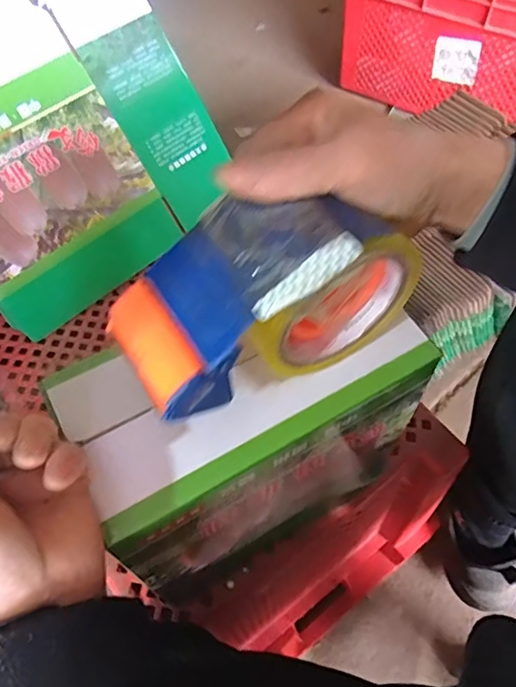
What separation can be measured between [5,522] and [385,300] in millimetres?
236

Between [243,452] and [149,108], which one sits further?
[149,108]

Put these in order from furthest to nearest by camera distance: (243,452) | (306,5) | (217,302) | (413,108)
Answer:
(306,5)
(413,108)
(243,452)
(217,302)

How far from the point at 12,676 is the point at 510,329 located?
43.1 cm

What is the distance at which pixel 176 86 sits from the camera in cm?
69.2

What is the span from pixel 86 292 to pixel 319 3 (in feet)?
4.331

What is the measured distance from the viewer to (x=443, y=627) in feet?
2.527

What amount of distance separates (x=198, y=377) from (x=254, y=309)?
1.70 inches

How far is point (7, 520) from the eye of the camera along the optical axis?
255mm

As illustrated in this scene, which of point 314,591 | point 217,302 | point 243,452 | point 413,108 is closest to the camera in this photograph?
point 217,302

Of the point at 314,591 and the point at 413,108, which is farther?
the point at 413,108

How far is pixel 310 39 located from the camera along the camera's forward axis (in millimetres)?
1578

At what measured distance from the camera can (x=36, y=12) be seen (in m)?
0.615

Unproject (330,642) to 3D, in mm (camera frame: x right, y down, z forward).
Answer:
(100, 410, 743)

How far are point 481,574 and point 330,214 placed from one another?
2.063 ft

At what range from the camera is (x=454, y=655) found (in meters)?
0.742

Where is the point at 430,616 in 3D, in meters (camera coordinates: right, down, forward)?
(0.248, 0.392, 0.779)

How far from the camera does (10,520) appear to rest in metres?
0.257

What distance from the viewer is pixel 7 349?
64.9 centimetres

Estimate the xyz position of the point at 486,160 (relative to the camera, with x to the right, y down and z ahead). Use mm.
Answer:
(120, -96, 284)

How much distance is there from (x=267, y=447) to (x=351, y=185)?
159 millimetres

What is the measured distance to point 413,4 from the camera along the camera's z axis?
3.700 feet

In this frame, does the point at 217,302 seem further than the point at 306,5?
No
